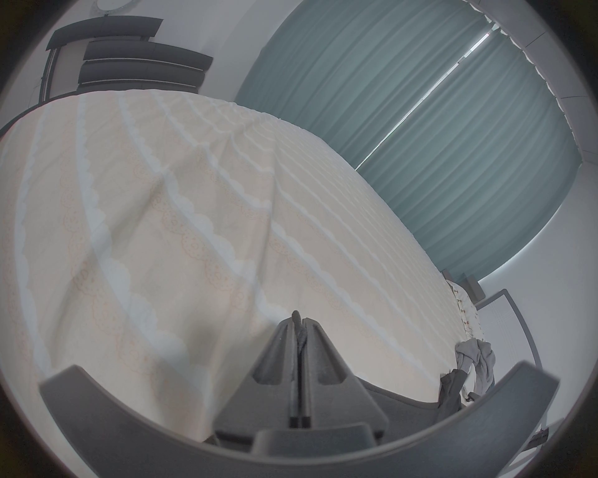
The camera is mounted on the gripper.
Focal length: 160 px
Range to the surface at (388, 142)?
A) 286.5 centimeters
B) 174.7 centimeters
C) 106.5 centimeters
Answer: C) 106.5 centimeters
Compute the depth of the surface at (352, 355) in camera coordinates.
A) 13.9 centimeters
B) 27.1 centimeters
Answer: A) 13.9 centimeters
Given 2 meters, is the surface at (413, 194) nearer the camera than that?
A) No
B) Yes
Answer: B) Yes
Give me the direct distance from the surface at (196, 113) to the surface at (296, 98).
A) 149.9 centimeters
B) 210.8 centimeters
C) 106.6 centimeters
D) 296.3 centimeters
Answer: A) 149.9 centimeters
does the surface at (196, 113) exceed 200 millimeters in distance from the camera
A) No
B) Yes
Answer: B) Yes
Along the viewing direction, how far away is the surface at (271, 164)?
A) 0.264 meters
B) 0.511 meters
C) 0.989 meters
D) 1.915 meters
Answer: A) 0.264 meters
